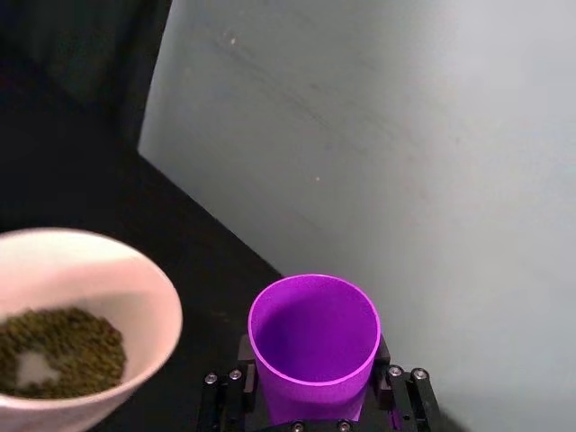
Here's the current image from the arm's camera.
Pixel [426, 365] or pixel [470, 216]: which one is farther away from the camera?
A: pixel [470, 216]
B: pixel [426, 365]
B

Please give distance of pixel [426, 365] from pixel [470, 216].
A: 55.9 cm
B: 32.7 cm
B

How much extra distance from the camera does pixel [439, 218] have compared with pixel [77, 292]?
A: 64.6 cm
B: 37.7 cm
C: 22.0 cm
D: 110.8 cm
B

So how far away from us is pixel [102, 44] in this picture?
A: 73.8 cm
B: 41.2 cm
A

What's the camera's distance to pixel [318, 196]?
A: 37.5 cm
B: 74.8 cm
B

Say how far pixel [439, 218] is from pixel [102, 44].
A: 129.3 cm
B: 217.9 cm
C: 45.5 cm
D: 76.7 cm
D

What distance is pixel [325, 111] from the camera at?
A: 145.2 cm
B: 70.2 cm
B

